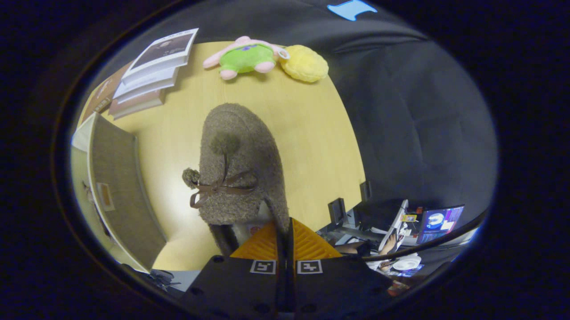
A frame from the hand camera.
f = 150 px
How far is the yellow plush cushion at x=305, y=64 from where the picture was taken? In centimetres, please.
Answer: The yellow plush cushion at x=305, y=64 sits about 32.2 centimetres away.
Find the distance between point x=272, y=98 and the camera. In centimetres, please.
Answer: I'd estimate 35.9 centimetres.
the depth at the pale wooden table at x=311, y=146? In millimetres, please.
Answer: It's 397 millimetres away.
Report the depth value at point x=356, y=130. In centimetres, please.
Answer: Close to 89.8 centimetres.
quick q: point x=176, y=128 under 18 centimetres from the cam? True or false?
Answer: False
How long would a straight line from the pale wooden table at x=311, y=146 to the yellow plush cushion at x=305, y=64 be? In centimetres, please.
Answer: Somewhere around 28.8 centimetres.
